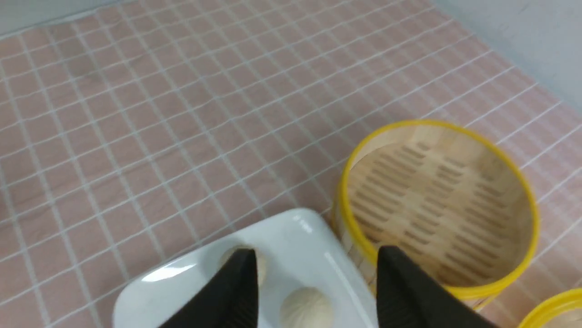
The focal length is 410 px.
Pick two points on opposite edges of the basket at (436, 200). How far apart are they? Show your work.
Real span ≈ 22.7 cm
Opposite edges: (337, 189), (538, 232)
Span in pixels = √((538 − 337)² + (232 − 189)²) = 206 px
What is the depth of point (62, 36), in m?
0.738
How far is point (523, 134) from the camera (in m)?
0.647
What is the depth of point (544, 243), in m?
0.526
